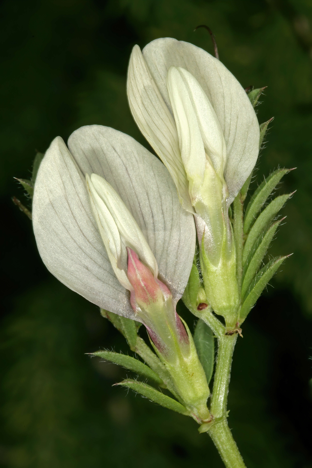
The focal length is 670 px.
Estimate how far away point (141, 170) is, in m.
0.057
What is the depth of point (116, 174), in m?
0.058
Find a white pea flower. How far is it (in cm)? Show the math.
Pixel: (121, 240)
Opposite edges: (70, 137), (208, 418)
Apparent size = √((208 − 70)² + (418 − 137)²) = 313 px
Actual size ≈ 2.6 cm
Distance from the camera = focal length × actual size / apparent size = 670 × 2.6 / 313 = 5.6 cm
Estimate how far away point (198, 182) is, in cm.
5.6
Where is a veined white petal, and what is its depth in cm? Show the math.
Pixel: (73, 233)
Opposite edges: (45, 155), (106, 309)
Apparent size = √((106 − 45)² + (309 − 155)²) = 166 px
Actual size ≈ 1.4 cm
Distance from the camera = focal length × actual size / apparent size = 670 × 1.4 / 166 = 5.7 cm
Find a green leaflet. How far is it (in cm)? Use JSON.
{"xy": [257, 256], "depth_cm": 5.7}
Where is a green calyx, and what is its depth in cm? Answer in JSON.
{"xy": [188, 377], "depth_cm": 5.6}
